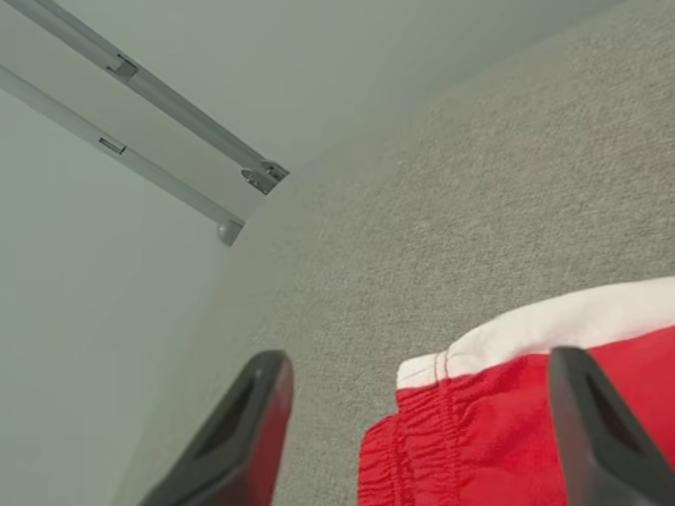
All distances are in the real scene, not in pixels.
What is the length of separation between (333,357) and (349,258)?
70 mm

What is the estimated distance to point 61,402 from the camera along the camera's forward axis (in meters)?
0.812

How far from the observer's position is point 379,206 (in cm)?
38.9

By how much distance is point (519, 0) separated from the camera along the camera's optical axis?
24.83 inches

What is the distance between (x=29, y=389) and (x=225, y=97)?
463 mm

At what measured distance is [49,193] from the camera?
2.964 feet

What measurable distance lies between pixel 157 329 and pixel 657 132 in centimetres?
77.8

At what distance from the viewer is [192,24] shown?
2.749 ft

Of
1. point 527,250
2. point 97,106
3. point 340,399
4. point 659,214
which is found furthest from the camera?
point 97,106

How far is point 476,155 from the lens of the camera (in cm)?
33.6

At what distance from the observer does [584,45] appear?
317 mm

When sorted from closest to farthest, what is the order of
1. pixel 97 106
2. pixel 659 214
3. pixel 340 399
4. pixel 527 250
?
pixel 659 214 < pixel 527 250 < pixel 340 399 < pixel 97 106

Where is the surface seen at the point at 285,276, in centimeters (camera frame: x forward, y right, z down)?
(44.5, -3.3, 1.6)

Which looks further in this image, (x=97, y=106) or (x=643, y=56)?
(x=97, y=106)

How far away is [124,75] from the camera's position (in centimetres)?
96.0

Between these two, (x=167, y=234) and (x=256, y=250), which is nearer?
(x=256, y=250)

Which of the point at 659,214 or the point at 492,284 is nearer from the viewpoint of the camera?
the point at 659,214

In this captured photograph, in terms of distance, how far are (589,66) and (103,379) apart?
732 millimetres

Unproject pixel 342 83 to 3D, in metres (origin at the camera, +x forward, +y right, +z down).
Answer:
(0.832, 0.011, -0.209)

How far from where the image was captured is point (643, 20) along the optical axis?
0.965 feet

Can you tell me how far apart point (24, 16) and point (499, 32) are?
2.105 feet

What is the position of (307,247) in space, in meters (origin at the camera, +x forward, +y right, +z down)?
(0.442, -0.018, -0.003)

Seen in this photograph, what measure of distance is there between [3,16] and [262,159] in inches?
15.24
